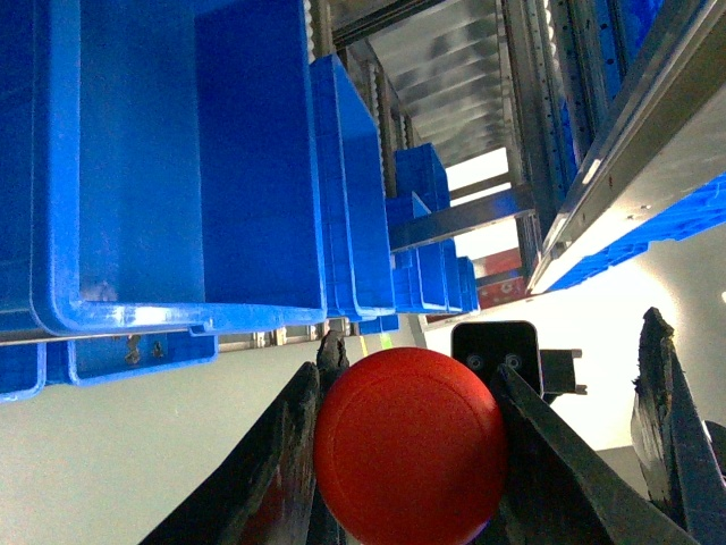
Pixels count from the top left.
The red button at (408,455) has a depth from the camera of 0.08 m.
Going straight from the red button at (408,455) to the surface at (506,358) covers 0.15 m.
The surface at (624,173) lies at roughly 0.39 m from the camera.
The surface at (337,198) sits 0.70 m from the camera.
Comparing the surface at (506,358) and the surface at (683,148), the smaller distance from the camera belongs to the surface at (506,358).
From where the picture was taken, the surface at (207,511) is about 0.06 m away.
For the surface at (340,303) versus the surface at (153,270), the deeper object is the surface at (340,303).
